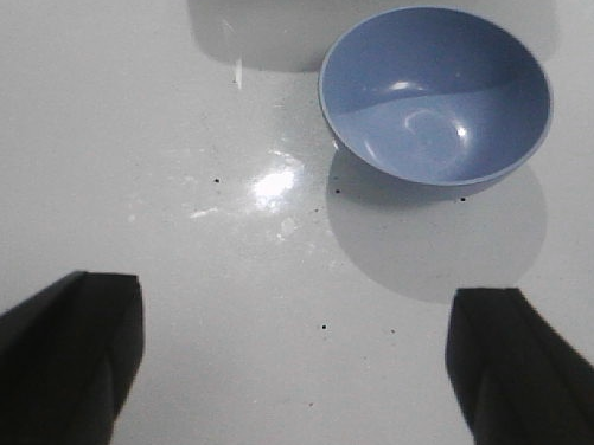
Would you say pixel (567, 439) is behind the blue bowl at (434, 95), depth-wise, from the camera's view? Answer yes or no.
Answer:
No.
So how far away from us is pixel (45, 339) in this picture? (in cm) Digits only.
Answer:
9.0
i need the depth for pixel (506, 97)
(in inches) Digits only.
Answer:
14.3
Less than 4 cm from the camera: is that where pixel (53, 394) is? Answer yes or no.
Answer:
No.
